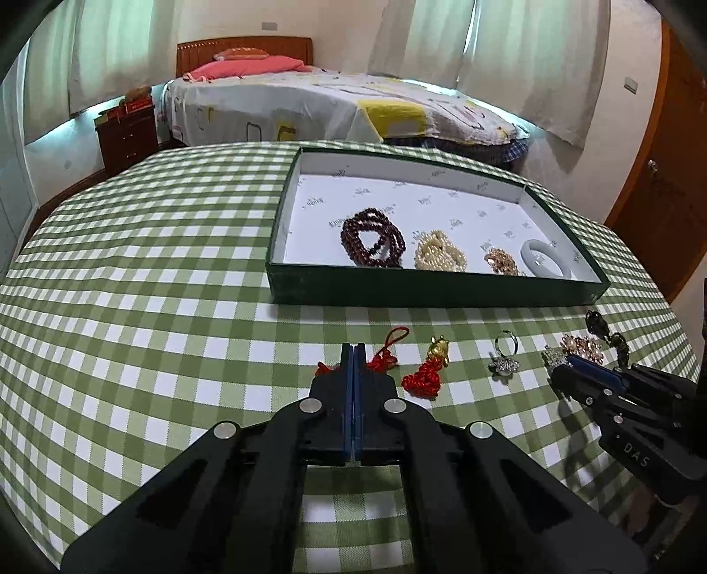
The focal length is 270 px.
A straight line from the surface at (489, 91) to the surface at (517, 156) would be 19.2 inches long.
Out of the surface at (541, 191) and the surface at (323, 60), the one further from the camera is the surface at (323, 60).
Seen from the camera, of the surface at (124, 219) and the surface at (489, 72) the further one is the surface at (489, 72).
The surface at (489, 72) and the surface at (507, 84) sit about 5.7 inches from each other.
